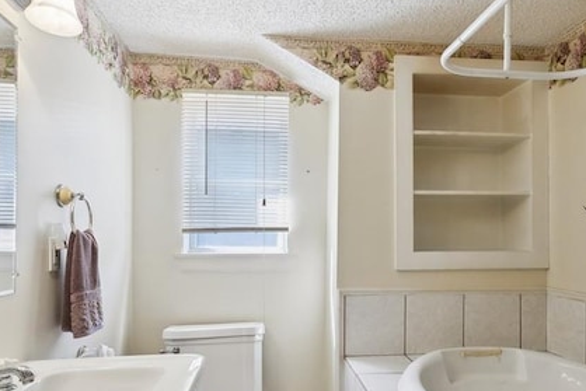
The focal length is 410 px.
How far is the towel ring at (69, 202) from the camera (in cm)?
140.7
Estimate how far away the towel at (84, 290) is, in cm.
135.8
